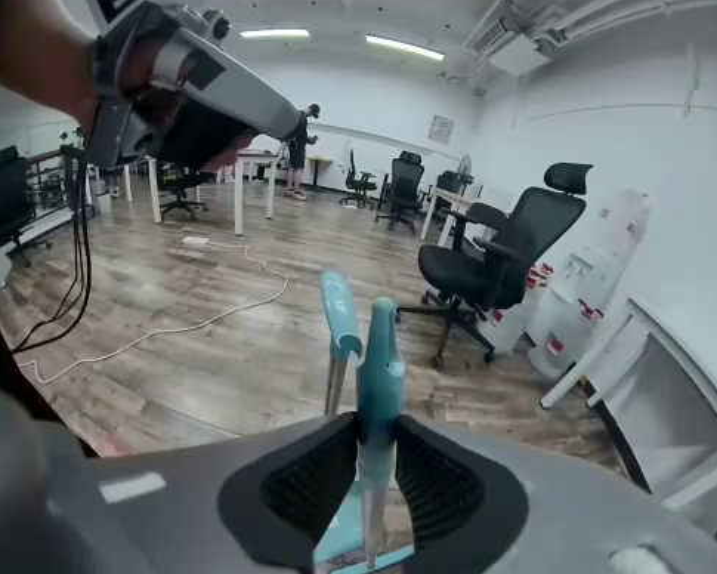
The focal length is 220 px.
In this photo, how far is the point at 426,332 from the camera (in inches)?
51.24

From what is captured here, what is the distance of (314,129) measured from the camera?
423.2 centimetres

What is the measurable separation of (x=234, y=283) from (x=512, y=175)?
3.309 meters

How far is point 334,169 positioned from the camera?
466.3cm

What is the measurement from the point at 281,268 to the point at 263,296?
1.268 ft

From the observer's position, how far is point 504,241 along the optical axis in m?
1.131

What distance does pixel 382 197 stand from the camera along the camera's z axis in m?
4.415

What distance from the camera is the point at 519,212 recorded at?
1.100 meters

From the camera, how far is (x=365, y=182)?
3.895m

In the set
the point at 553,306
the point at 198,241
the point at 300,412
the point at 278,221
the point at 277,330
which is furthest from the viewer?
the point at 278,221

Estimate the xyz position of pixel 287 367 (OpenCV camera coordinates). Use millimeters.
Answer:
(-316, 348, 915)

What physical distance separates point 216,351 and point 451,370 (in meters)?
1.165

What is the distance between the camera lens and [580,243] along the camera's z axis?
1.108 m

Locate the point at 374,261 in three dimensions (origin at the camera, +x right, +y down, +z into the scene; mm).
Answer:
(151, -246, 2080)

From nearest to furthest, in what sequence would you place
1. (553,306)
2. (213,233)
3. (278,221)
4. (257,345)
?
(257,345) < (553,306) < (213,233) < (278,221)

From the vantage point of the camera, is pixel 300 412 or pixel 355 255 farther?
pixel 355 255

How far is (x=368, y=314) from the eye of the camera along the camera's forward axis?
135.1 cm

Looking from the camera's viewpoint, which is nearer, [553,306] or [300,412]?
[300,412]

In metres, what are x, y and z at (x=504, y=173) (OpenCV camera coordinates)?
(1.983, -1.623, 2.557)

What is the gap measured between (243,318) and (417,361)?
0.954m

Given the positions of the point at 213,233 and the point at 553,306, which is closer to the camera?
the point at 553,306

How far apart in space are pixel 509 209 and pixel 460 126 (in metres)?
2.933

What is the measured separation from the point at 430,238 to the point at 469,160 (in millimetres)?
1558
